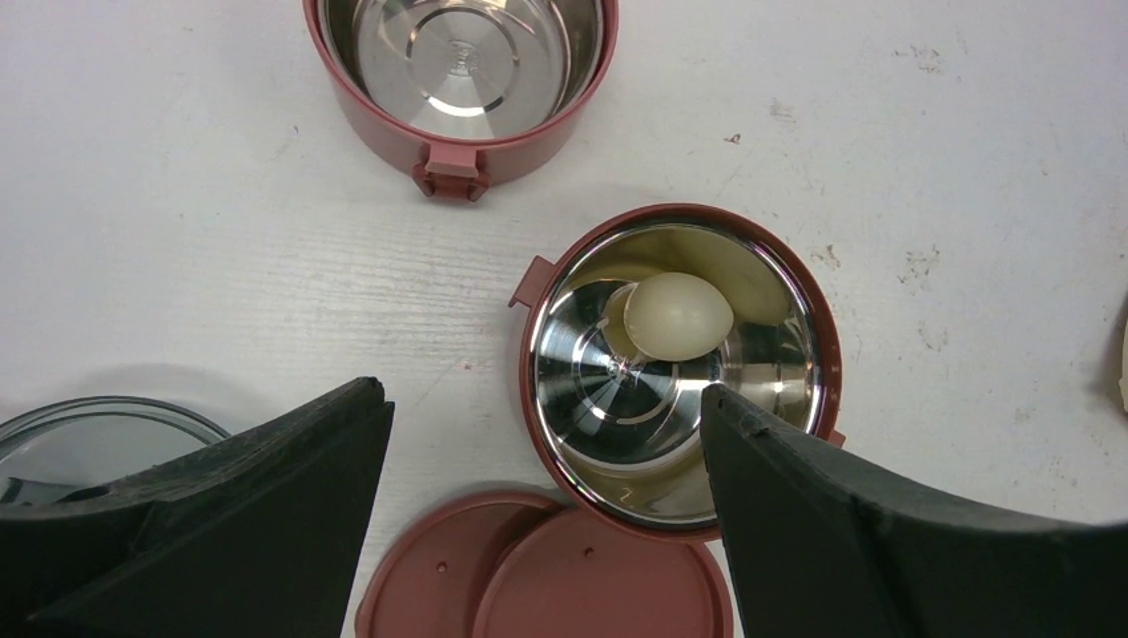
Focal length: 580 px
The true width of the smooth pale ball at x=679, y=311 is 2 in.
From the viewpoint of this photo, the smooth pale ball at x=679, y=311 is 12 in away.
